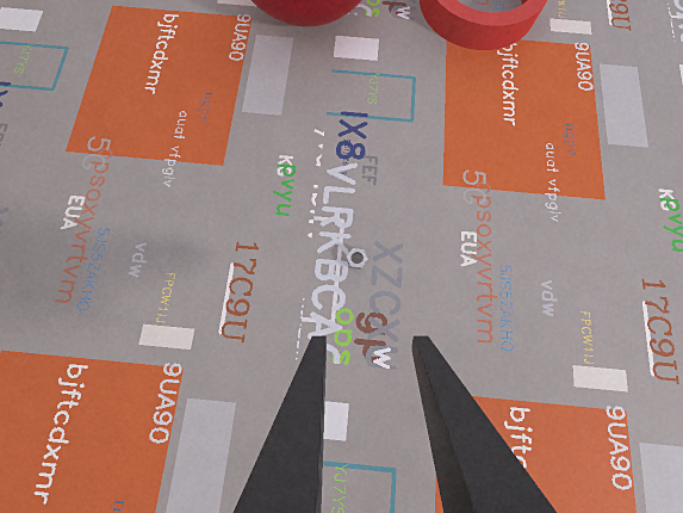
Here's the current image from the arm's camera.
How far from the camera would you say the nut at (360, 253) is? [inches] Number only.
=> 10.0
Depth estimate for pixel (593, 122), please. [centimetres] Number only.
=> 28.8
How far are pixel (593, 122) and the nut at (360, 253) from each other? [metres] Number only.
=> 0.213
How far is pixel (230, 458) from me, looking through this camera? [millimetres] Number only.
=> 228
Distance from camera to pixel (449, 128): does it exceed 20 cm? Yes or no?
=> yes
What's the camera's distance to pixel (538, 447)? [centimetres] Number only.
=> 23.0
